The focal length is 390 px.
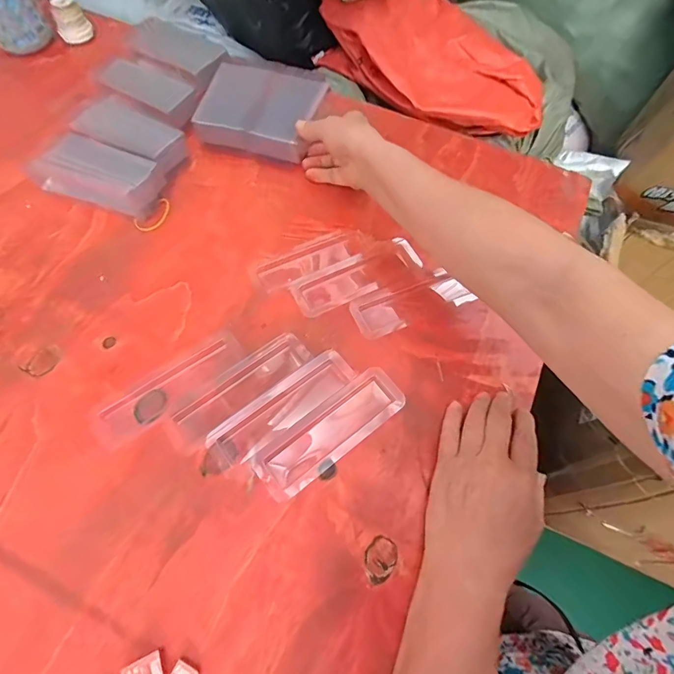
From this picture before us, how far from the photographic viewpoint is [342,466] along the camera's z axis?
33.0cm

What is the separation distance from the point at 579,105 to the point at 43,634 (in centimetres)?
131.8

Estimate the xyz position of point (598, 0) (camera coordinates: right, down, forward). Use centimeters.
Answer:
(53.7, -69.2, 80.0)

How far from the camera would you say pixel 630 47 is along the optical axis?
82.7cm

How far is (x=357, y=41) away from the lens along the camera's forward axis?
60.6 cm

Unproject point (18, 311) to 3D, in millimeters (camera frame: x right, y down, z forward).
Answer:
(-310, -25, 378)

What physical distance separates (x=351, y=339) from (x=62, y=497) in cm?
27.5

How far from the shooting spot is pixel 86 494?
0.315m

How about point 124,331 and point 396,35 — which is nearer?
point 124,331

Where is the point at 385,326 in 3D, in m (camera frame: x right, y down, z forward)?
(0.048, -0.010, 0.385)

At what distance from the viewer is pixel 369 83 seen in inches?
24.95

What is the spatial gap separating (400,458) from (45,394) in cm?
31.8

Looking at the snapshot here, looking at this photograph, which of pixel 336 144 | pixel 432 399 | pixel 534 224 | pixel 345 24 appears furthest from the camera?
pixel 345 24

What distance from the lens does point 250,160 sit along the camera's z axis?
475 millimetres

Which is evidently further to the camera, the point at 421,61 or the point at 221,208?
the point at 421,61

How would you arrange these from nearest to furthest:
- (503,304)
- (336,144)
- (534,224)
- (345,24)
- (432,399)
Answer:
(534,224), (503,304), (432,399), (336,144), (345,24)

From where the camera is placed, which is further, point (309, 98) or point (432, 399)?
point (309, 98)

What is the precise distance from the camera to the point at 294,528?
30.6 centimetres

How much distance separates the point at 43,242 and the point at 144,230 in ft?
0.340

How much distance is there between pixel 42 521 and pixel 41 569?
34mm

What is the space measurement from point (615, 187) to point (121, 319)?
1.009 m

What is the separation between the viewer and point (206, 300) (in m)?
0.395

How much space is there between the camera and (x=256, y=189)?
0.461m
